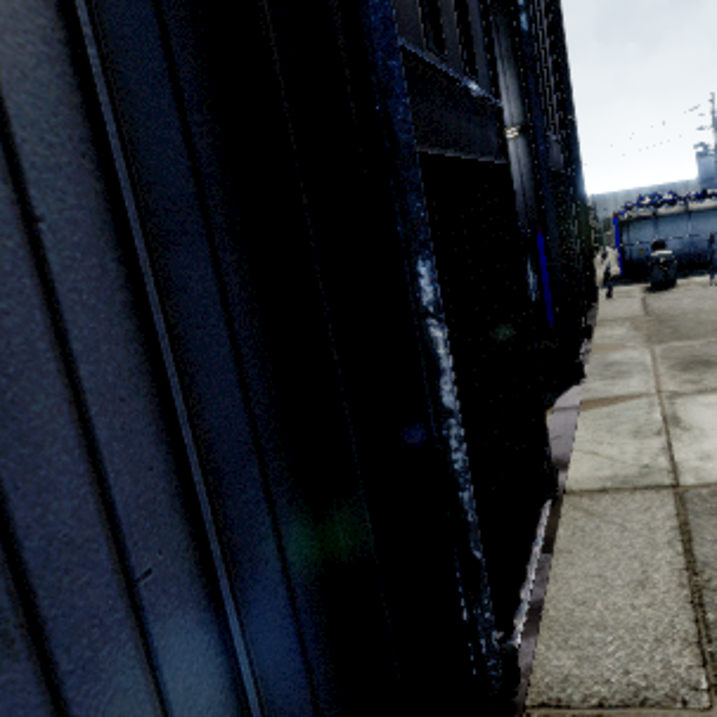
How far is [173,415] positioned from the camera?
8.87ft

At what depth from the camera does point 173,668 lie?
254cm

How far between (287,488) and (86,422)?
1.25 m

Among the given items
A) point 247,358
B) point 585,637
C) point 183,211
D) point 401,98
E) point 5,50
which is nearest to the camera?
point 5,50

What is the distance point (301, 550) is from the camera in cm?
346

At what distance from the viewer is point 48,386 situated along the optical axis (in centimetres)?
220

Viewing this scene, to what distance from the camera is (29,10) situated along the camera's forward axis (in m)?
2.32

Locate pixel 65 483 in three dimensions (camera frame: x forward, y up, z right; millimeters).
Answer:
(2209, -348, -784)

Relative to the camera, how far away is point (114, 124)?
8.55 ft

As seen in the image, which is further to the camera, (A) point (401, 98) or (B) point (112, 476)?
(A) point (401, 98)

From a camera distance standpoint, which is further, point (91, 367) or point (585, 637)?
point (585, 637)

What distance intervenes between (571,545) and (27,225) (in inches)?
293

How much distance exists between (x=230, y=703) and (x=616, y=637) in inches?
188

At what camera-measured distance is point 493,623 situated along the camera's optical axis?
572 centimetres

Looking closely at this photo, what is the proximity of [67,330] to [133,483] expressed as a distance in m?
0.52

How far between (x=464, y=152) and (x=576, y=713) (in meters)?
4.78

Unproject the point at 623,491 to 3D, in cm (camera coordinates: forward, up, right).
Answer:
(954, -176, 352)

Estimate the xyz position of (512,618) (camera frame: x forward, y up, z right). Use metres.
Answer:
(6.72, -2.38, 1.43)

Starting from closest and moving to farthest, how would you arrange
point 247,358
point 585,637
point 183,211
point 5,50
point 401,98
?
1. point 5,50
2. point 183,211
3. point 247,358
4. point 401,98
5. point 585,637

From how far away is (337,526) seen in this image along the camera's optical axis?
3.47 meters

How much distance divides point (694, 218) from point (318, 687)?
33.9 meters

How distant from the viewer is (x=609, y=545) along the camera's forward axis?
8175 millimetres

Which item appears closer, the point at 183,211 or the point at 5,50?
the point at 5,50
